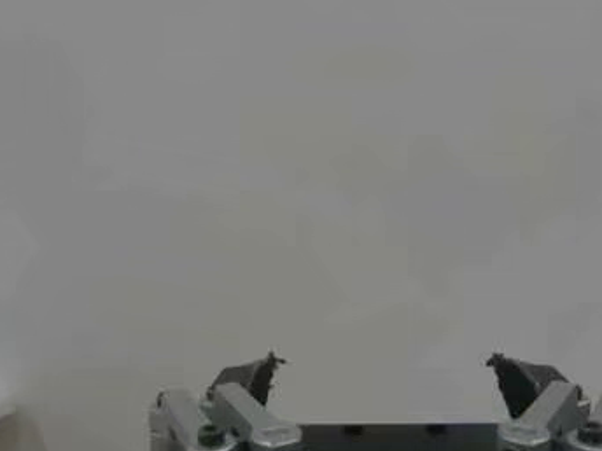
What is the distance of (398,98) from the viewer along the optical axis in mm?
614

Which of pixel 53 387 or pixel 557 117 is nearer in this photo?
pixel 557 117

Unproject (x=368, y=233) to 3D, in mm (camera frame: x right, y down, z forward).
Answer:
(76, 9, 632)

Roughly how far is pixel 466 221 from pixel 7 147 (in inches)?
20.10

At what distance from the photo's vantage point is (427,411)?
2.121 ft

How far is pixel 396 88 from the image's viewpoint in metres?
0.613

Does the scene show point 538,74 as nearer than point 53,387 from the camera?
Yes

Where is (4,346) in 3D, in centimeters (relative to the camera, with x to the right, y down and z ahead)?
(-33.7, 13.9, 68.7)

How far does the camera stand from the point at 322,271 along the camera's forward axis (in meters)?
0.642

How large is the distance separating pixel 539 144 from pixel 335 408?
0.374 meters

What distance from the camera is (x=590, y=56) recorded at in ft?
1.925

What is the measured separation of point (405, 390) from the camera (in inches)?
25.47

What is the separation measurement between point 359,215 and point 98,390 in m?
0.362

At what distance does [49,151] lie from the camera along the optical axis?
2.162ft

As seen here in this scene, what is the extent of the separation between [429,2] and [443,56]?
0.058m

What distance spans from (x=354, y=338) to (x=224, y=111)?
288 mm

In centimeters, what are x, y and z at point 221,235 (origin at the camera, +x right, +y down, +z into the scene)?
(-8.6, 1.1, 64.9)

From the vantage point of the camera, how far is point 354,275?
639 millimetres

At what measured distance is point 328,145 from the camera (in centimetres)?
62.7

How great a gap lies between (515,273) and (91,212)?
18.70 inches
